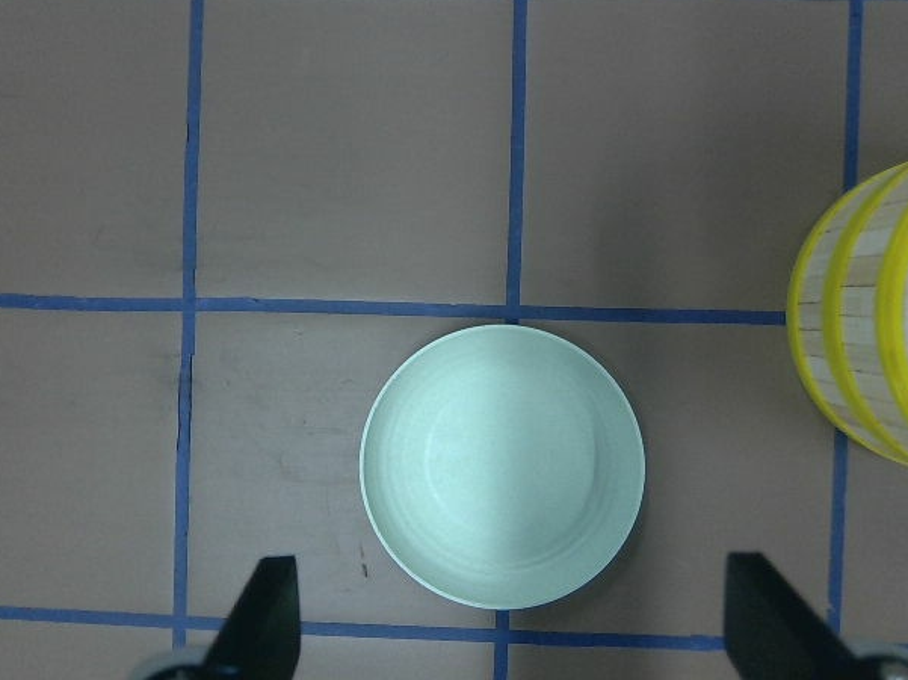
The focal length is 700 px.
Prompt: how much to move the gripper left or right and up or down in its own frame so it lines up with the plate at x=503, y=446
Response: right: 0.025 metres, then down: 0.073 metres

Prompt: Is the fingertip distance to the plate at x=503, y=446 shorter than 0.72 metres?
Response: yes

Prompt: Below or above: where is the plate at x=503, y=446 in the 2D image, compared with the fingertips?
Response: above

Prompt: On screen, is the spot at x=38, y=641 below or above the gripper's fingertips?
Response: below

